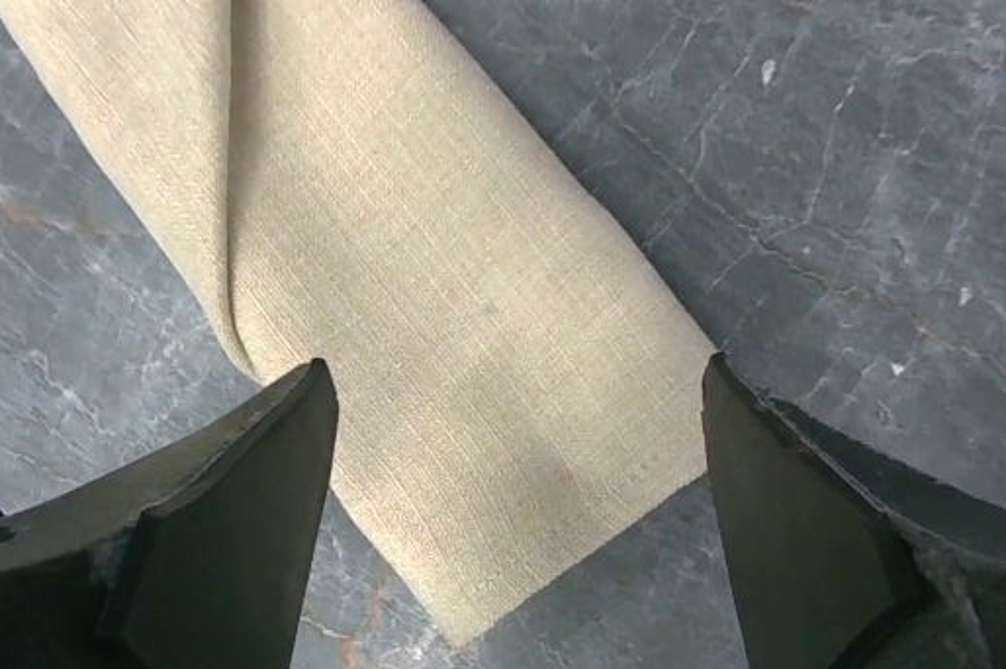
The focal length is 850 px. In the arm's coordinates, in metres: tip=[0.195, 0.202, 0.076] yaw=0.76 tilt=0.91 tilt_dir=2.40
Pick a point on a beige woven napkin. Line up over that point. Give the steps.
Beige woven napkin: at (382, 233)
Spot straight below the gripper: (537, 360)
Error right in the image ≈ -0.038 m
Error up in the image ≈ 0.029 m
Image right, in the arm's axes = (cos(yaw), sin(yaw)) = (cos(0.76), sin(0.76)) = (0.725, 0.689)
Image up, in the arm's axes = (-sin(yaw), cos(yaw)) = (-0.689, 0.725)
Move = error right × image right + error up × image up = -0.038 × (0.725, 0.689) + 0.029 × (-0.689, 0.725) = (-0.048, -0.005) m
Goal = tip + move = (0.195, 0.202) + (-0.048, -0.005) = (0.147, 0.197) m
Distance to move = √((-0.048)² + (-0.005)²) = 0.048 m
Lined up before moving (within 0.02 m)? 0.048 ≥ 0.02, so no
